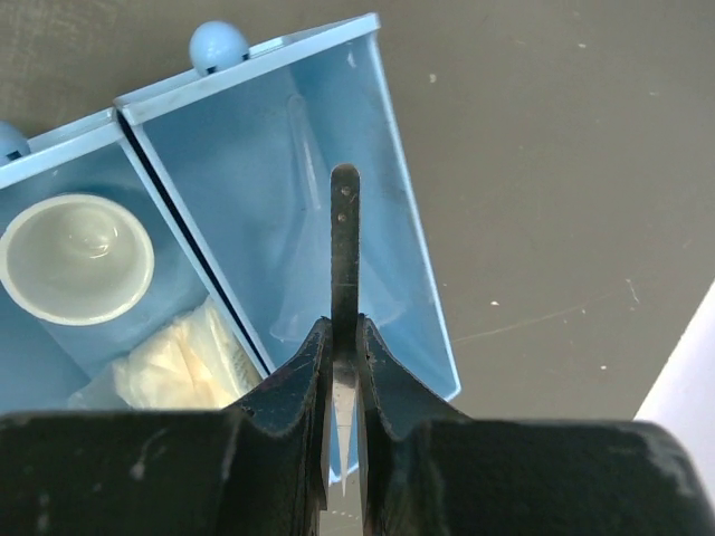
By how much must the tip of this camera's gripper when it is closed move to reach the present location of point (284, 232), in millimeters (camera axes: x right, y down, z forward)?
(-32, -39, 65)

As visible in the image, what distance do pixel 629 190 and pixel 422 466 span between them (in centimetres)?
35.8

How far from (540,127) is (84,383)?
284 mm

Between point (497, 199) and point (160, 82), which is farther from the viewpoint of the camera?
point (497, 199)

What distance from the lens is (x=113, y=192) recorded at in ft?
0.578

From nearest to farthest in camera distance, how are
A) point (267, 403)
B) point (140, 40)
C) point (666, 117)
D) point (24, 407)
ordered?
1. point (267, 403)
2. point (140, 40)
3. point (24, 407)
4. point (666, 117)

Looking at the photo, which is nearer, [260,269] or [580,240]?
[260,269]

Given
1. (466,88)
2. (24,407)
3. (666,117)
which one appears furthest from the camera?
(666,117)

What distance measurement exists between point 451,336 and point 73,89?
0.816 ft

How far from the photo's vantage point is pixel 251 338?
0.149 meters

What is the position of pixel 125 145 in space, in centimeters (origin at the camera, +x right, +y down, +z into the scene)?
(-6.0, -3.3, 11.2)

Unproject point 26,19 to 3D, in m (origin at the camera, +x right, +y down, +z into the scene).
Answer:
(-0.113, -0.086, 0.148)

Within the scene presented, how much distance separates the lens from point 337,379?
0.489 ft

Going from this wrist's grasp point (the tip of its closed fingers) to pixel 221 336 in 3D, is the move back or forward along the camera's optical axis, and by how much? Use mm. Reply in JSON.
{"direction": "forward", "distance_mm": 23}

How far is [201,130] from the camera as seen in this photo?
18.1 centimetres

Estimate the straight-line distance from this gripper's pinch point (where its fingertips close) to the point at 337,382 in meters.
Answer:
0.018

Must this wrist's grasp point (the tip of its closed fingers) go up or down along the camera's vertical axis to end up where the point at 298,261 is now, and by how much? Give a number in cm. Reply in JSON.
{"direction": "up", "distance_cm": 2.5}

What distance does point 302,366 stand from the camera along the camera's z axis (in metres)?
0.102

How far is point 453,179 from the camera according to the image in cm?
25.2

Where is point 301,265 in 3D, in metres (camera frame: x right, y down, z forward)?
(-0.029, -0.003, 0.227)

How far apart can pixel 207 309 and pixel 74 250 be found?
6.1 centimetres

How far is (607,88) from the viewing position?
27.8 cm

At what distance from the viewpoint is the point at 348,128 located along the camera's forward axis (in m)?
0.169

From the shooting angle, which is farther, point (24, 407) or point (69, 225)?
point (24, 407)

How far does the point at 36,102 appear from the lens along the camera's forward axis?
15.7 cm

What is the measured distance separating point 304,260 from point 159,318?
75mm

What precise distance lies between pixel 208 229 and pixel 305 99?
7.2cm
